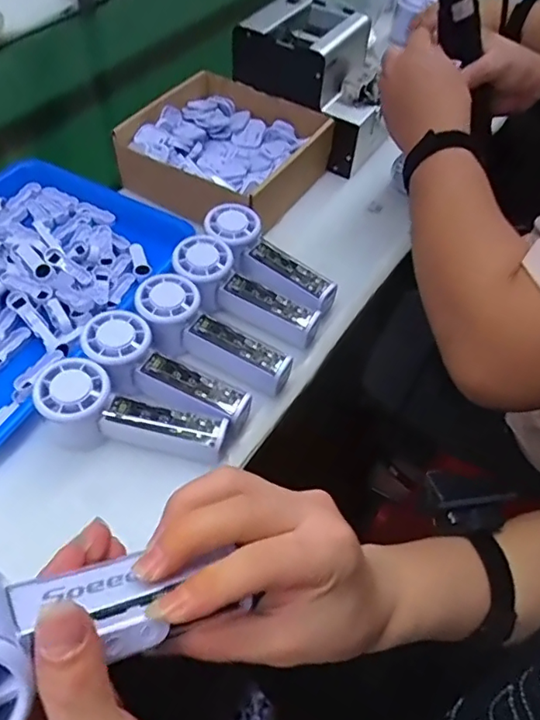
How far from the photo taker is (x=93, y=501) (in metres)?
0.468

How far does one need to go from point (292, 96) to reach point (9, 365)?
0.459m

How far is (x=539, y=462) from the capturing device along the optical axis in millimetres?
588

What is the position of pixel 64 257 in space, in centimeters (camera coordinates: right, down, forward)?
(-21.1, -10.5, 56.0)

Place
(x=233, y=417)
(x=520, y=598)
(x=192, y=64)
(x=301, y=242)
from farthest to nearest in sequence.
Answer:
(x=192, y=64), (x=301, y=242), (x=233, y=417), (x=520, y=598)

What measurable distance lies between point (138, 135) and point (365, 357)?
0.386 metres

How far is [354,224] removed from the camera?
30.19 inches

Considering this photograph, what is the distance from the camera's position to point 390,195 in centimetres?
69.7

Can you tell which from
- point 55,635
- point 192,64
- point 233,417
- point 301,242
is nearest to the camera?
point 55,635

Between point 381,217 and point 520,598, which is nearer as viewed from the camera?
point 520,598

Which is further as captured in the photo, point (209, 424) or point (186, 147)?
point (186, 147)

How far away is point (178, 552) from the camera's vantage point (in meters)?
0.238

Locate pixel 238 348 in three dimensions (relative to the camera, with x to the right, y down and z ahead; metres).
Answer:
(-0.028, -0.010, 0.483)

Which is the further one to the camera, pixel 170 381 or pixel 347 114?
pixel 347 114

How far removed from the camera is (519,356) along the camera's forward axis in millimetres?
381

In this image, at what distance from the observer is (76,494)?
463 mm

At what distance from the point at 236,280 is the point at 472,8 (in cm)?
38.5

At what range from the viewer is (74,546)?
0.265m

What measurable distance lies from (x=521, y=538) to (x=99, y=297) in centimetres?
42.4

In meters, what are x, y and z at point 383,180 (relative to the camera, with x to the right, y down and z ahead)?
(0.143, -0.226, 0.686)

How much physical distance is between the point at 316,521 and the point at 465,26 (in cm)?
58.8

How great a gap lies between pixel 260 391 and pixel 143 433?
0.370 feet

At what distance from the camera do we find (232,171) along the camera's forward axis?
652mm
